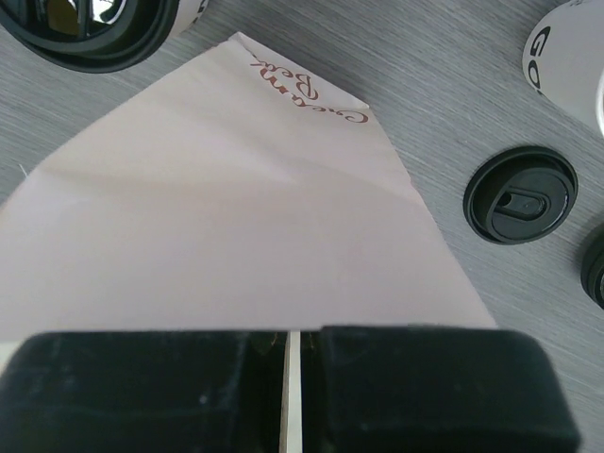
relative depth the point at (477,179) wrt the point at (481,33) - 4.7 cm
lens-to-point at (425,103) distance - 28.2 cm
the point at (549,284) z-depth - 36.0 cm
depth reading for the point at (59,114) - 30.1 cm
z offset the point at (537,206) from the point at (533,17) - 5.1 cm
